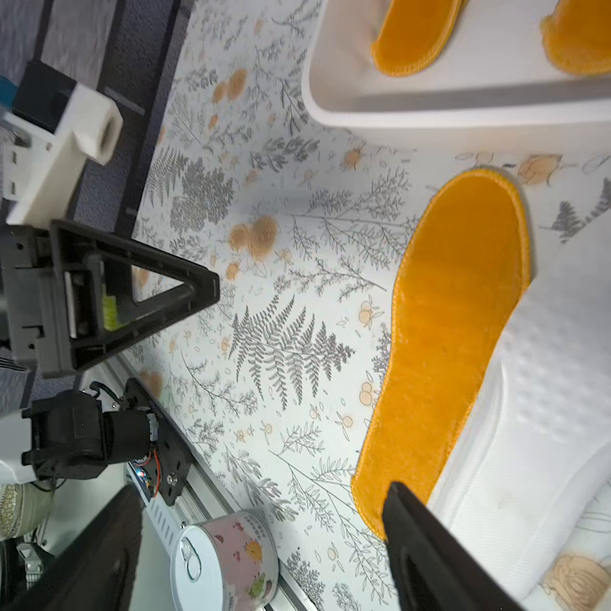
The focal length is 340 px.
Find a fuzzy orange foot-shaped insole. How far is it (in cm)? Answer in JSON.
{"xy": [463, 276], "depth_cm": 22.2}
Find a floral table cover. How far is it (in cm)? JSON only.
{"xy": [290, 204], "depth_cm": 35.0}
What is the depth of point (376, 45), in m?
0.279
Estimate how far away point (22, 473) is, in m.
0.350
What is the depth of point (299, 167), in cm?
34.7
